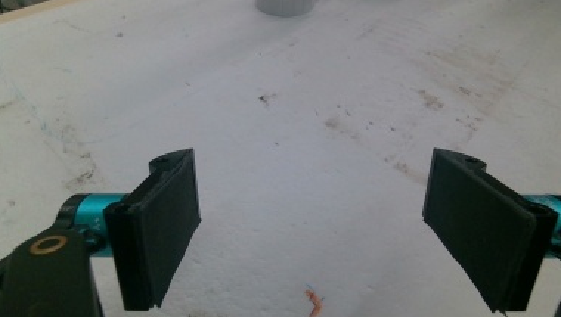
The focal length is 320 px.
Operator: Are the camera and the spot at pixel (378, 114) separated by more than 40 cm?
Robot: nope
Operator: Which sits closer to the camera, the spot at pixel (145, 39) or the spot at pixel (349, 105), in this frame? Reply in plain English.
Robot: Checking the spot at pixel (145, 39) against the spot at pixel (349, 105), the one with less depth is the spot at pixel (349, 105).
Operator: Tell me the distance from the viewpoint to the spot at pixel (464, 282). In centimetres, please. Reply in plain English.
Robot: The z-distance from the camera to the spot at pixel (464, 282) is 13.9 cm.
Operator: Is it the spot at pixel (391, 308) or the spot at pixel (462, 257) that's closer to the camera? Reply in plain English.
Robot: The nearer to the camera, of the spot at pixel (391, 308) and the spot at pixel (462, 257), is the spot at pixel (462, 257).
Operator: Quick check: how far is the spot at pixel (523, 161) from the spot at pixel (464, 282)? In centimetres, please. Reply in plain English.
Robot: In the real scene, the spot at pixel (523, 161) and the spot at pixel (464, 282) are separated by 9.8 cm, point to point.
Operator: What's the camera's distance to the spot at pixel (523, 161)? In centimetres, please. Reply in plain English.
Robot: The spot at pixel (523, 161) has a depth from the camera of 19.0 cm.
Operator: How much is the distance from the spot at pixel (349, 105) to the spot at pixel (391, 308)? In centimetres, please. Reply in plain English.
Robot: The spot at pixel (391, 308) lies at a distance from the spot at pixel (349, 105) of about 13.5 cm.
